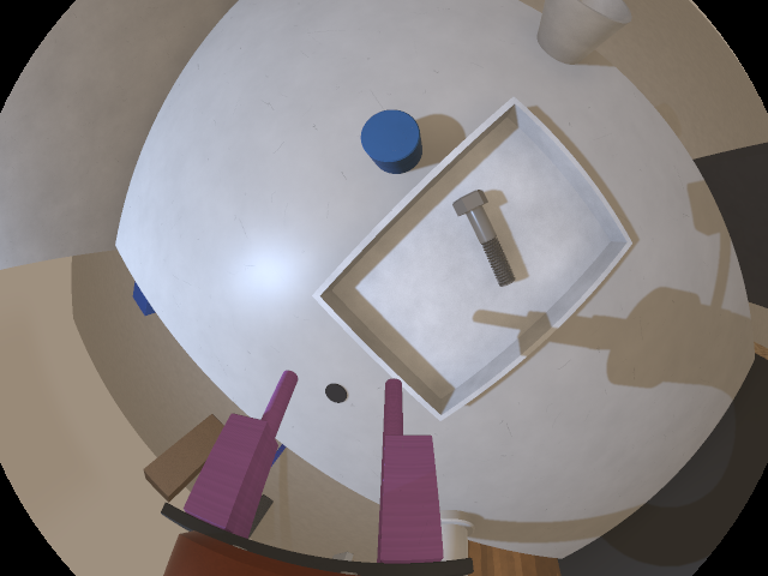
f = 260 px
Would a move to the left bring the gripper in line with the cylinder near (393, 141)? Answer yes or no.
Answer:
no
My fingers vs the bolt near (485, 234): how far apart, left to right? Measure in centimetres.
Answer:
10 cm to the right
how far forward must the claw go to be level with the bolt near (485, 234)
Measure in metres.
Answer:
~0.09 m
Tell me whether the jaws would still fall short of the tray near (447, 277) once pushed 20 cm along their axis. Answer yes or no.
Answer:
no
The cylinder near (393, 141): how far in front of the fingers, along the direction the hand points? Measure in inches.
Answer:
~4 in
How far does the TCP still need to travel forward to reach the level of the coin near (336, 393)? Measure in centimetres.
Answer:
~9 cm
